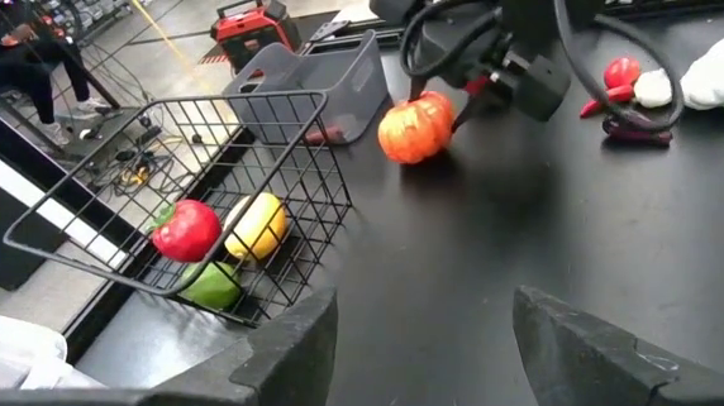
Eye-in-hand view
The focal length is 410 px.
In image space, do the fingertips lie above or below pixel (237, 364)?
The fingertips appear above pixel (237, 364) in the picture.
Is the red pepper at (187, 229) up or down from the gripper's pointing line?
Move the gripper down.
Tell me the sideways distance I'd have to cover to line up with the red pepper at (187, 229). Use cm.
Looks like 22.3 centimeters to the left.
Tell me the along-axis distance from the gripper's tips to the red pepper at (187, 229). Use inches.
12.0 inches ahead.
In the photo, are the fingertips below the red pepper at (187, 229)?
Yes.
